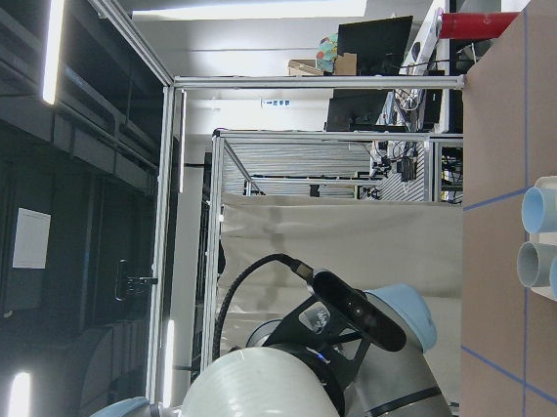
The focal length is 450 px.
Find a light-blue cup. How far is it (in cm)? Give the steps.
Position in the image: (540, 200)
Opposite edges: (539, 188), (539, 232)
Size in pixels = 232 - 188 = 44 px
Actual size ≈ 7.1 cm
Distance from the camera = focal length · actual size / size in pixels = 450 · 7.1 / 44 = 72.6 cm
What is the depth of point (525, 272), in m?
0.77
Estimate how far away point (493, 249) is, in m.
1.09
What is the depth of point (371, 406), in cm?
42.8
